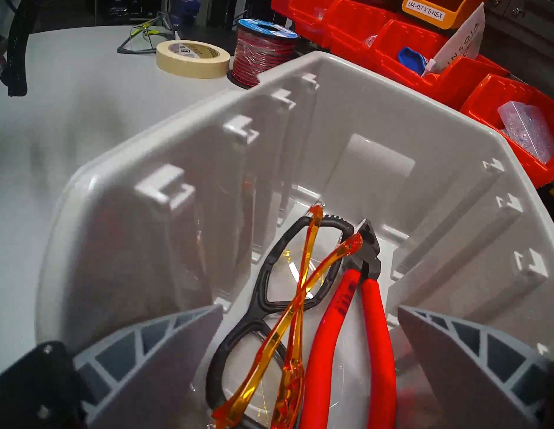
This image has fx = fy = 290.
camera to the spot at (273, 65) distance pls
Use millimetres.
424

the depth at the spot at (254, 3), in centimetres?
60.5

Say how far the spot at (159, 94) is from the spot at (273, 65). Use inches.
6.7

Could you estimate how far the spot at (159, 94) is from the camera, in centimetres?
37.0

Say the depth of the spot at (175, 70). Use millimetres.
423

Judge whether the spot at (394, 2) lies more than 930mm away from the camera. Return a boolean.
False

